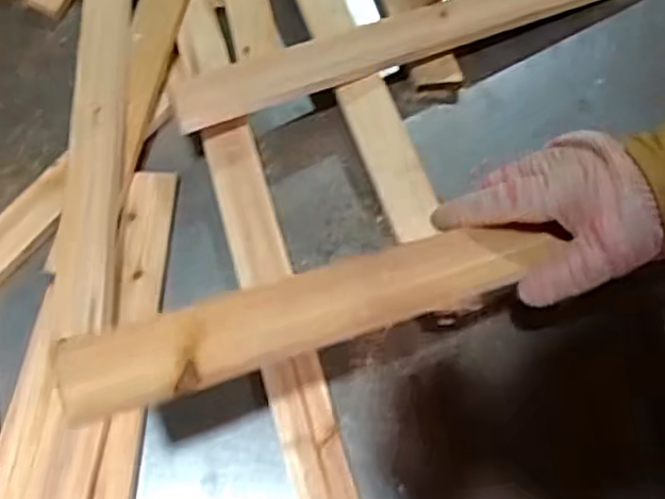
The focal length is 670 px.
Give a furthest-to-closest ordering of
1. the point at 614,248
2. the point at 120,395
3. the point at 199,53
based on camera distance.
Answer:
the point at 199,53 → the point at 614,248 → the point at 120,395

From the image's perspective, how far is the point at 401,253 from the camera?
40.5 cm

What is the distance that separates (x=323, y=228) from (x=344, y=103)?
110mm

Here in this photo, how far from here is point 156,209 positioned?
1.737ft

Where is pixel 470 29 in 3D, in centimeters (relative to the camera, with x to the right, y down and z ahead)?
(11.7, -18.9, 57.4)

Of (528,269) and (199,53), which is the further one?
(199,53)

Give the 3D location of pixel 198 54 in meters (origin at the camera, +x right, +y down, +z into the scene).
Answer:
(-0.118, -0.171, 0.568)

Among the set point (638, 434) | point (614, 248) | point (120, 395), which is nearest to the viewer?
point (120, 395)

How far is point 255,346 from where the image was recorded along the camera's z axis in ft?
1.154

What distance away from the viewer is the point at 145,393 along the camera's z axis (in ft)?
1.074

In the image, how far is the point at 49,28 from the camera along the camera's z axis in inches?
24.16

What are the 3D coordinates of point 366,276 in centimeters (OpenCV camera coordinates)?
(1.8, 1.4, 38.8)

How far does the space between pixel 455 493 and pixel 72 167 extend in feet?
1.215

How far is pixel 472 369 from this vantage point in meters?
0.502

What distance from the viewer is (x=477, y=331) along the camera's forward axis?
0.509 m

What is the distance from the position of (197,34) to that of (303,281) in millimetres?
312

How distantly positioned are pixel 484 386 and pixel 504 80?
26.4 centimetres

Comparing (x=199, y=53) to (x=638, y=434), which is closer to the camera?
(x=638, y=434)

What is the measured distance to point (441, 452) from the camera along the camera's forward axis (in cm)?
48.1

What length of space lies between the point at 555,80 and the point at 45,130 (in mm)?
447

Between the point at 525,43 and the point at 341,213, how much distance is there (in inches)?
9.73

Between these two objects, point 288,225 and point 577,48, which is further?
point 577,48

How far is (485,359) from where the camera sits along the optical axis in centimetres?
50.5
